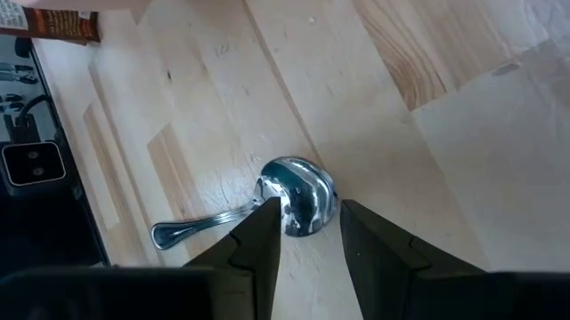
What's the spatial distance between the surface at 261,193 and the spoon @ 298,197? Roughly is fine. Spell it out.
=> Two centimetres.
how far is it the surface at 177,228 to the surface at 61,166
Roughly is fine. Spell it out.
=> Nineteen centimetres.
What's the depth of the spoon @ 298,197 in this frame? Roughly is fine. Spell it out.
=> Thirteen centimetres.
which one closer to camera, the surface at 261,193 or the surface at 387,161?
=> The surface at 387,161.
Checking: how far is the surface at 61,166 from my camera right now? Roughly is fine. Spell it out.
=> Thirty centimetres.
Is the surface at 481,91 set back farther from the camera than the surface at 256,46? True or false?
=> False.
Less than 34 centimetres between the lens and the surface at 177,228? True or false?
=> True.
